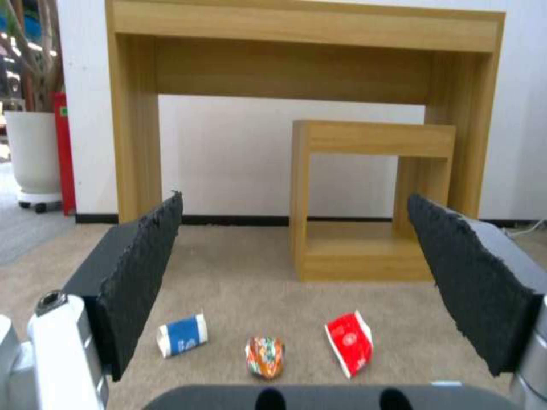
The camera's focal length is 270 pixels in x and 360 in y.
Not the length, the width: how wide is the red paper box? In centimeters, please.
about 10.2cm
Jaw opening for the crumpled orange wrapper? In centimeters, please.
about 8.7cm
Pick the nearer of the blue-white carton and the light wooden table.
the blue-white carton
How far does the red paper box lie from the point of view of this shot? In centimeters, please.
about 69.2cm
